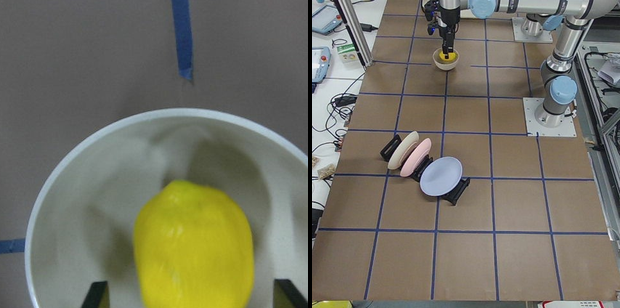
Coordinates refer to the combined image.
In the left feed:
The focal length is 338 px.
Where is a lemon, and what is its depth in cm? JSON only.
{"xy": [194, 259], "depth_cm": 16.6}
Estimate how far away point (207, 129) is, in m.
0.200
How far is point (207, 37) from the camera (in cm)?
20.0
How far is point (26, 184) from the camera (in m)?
0.232
